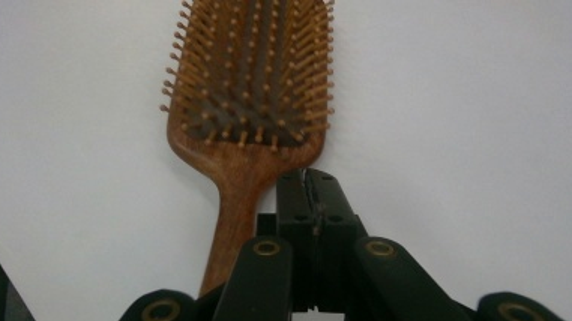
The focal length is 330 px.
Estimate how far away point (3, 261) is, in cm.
15.3
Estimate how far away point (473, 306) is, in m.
0.157
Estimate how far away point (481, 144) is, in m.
0.187
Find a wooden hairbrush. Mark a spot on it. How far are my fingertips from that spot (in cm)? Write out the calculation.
Where the fingertips would meet: pixel (296, 204), depth ≈ 11.2 cm
Wooden hairbrush: pixel (248, 110), depth ≈ 15.7 cm
Ahead = object depth − fingertip depth = 15.7 − 11.2 = 4.5 cm
Right of the fingertips ≈ -2.0 cm
Down from the fingertips ≈ -4.2 cm
Total distance = √(ahead² + right² + down²) = √(4.5² + (-2.0)² + (-4.2)²) = 6.5 cm
